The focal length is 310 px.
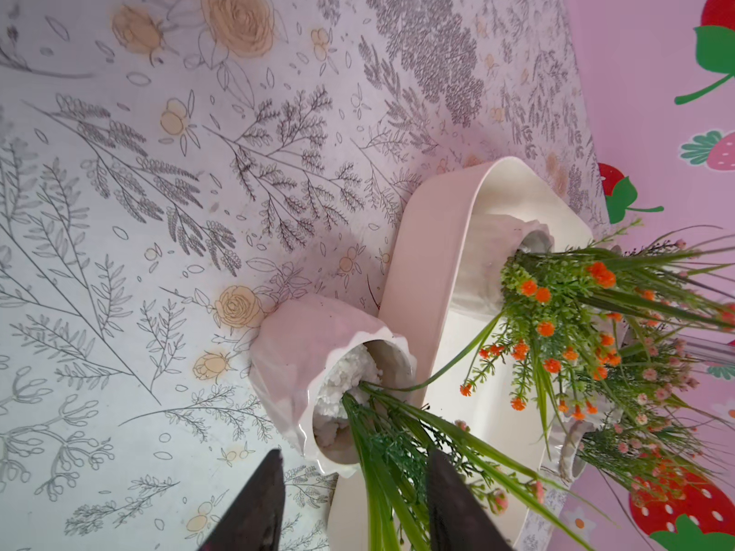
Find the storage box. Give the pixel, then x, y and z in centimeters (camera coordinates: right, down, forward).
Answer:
[425, 258], at (4.3, -1.1, 23.2)

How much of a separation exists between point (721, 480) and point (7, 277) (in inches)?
42.68

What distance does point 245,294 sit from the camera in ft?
0.666

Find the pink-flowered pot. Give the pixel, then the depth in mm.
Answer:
(292, 353), 169 mm

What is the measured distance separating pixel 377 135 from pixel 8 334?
24.5 cm

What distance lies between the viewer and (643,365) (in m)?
0.285

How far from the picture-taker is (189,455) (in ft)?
0.639

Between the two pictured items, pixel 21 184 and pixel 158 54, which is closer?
pixel 21 184

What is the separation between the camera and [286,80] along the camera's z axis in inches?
7.92

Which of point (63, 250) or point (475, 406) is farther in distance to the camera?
point (475, 406)

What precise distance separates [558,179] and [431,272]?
33.3cm

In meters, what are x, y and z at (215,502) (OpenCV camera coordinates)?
(-0.107, 0.149, 0.209)

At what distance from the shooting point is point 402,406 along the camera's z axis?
0.189m

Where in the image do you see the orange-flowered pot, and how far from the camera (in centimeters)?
(488, 267), 24.2 centimeters

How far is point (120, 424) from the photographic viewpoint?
170 mm

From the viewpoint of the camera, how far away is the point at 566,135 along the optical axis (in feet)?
1.425

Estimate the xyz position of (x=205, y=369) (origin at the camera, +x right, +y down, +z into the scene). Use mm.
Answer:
(-104, 57, 194)

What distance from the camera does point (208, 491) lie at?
20.5 cm

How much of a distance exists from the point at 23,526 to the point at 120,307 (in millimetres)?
115

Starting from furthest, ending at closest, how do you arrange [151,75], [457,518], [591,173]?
[591,173], [151,75], [457,518]

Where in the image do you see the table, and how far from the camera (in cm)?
(72,238), 14.9 cm
